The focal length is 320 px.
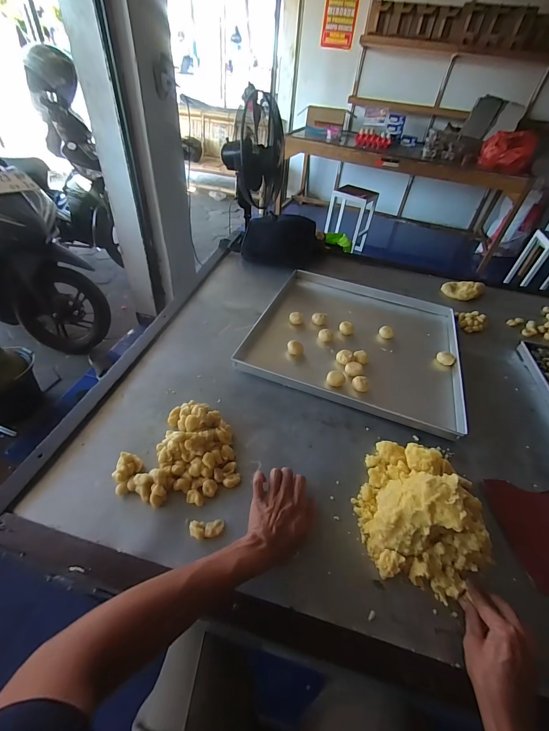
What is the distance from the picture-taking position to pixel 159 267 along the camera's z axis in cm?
166.7

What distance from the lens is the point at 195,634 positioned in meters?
0.497

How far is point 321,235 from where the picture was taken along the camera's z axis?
1.173m

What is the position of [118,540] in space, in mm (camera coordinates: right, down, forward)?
(-229, 256, 465)

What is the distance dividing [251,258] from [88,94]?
972mm

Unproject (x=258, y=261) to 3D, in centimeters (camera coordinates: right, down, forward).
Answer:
(-5.4, -36.1, 110.1)

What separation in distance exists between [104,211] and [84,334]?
940mm

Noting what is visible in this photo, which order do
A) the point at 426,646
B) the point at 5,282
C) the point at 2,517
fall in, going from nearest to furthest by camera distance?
1. the point at 426,646
2. the point at 2,517
3. the point at 5,282

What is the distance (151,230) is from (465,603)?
171.6 centimetres

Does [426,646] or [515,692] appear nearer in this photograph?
[515,692]

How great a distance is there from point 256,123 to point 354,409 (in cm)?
129.0

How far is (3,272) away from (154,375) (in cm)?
140.2

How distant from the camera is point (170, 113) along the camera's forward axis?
52.70 inches

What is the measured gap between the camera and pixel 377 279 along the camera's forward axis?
117.8 cm

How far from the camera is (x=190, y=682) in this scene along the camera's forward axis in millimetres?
450

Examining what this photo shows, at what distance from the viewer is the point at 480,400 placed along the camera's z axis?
660 mm

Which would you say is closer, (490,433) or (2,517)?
(2,517)

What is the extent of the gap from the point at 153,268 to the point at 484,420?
5.275ft

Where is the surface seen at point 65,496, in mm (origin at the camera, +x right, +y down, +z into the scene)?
(-331, 208, 504)

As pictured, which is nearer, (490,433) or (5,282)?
(490,433)

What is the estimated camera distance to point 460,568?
18.28 inches

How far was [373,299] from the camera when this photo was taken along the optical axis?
3.322 ft

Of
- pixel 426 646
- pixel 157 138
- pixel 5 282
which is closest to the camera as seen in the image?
pixel 426 646
